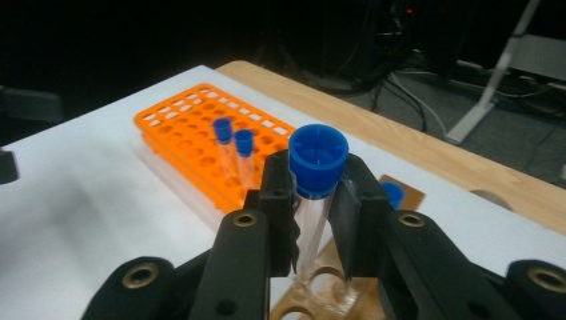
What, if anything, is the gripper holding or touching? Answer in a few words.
A clear tube with a blue cap
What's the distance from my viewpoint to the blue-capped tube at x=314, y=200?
approximately 81mm
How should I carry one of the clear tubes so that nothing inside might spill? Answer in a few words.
Upright, with its cap on
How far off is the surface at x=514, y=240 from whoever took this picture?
approximately 280mm
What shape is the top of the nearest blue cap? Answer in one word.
Round
